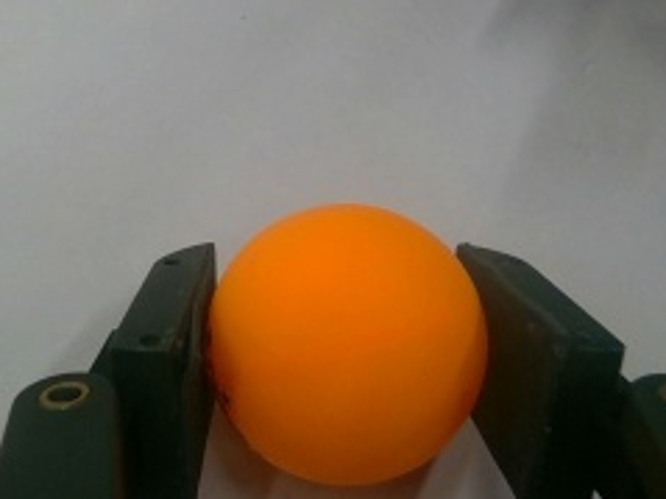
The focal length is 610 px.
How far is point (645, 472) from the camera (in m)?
0.061
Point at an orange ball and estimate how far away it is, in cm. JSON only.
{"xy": [349, 321], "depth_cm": 6.4}
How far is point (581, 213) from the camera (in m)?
0.129
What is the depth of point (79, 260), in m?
0.119
